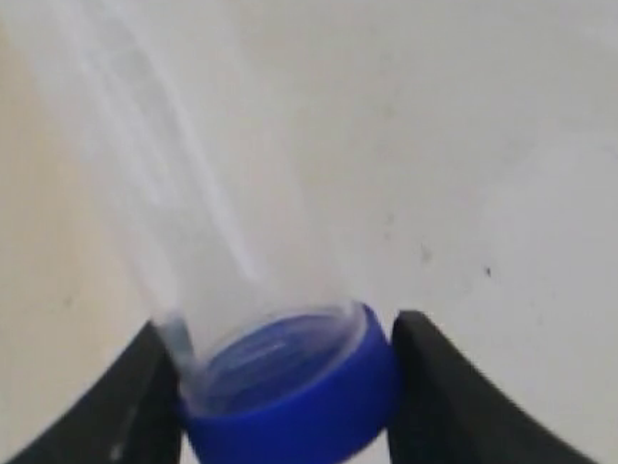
**Question:** please estimate depth for point (30, 122)
Round it. Don't use digits.
**Answer:** fourteen centimetres

**Question:** Okay, point (447, 240) versus point (483, 26): which one's closer to the camera?
**Answer:** point (483, 26)

**Question:** I'm checking: point (310, 263) further than 7 centimetres from the camera?
**Answer:** yes

**Question:** how far away is point (276, 156) from the camera in this shot
Round it. Don't use digits.
**Answer:** fourteen centimetres

**Question:** what depth is point (525, 44) at
Round it. Don't use digits.
**Answer:** twelve centimetres

**Question:** From where this photo was taken, how far away is point (426, 369)? Round it. Don't use digits.
**Answer:** ten centimetres

